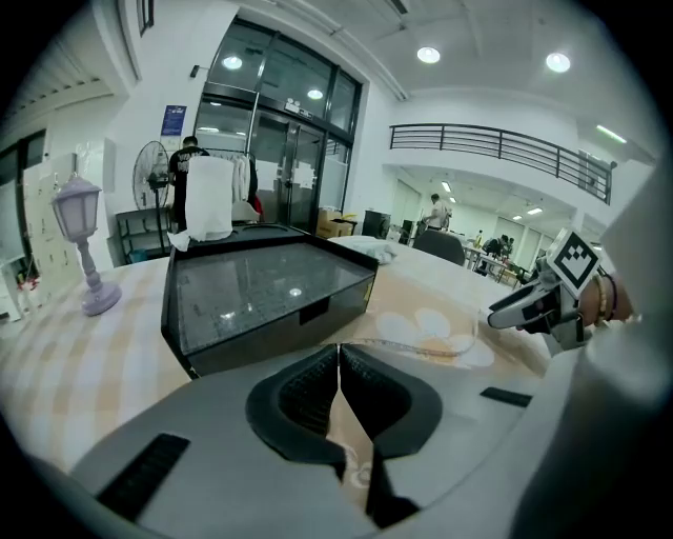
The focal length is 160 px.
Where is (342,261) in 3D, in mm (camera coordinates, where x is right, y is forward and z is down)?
(8, 215, -9)

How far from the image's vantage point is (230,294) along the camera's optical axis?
0.389 feet

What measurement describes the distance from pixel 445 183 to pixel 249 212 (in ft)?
19.548

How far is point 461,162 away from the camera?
2984 mm

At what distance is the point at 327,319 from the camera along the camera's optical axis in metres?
0.150

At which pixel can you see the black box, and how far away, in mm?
(264,290), 132 mm

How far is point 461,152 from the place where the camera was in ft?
9.519

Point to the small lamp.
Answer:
(85, 246)

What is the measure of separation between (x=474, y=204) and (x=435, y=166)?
4069 millimetres

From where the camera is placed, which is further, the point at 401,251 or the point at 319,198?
the point at 319,198

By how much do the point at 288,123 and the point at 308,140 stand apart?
1.872 feet

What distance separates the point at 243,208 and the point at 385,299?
2.362 meters

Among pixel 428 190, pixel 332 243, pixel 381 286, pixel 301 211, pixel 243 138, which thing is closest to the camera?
pixel 332 243

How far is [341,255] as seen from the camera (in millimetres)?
229

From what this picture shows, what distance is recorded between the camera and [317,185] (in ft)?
11.398

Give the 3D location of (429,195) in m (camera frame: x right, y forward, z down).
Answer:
(3.992, 5.942, -3.139)

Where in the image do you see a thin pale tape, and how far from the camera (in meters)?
(410, 346), 0.168 meters

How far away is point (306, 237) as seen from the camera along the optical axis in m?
0.270

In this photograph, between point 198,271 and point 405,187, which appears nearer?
point 198,271

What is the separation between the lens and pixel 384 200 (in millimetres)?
5129
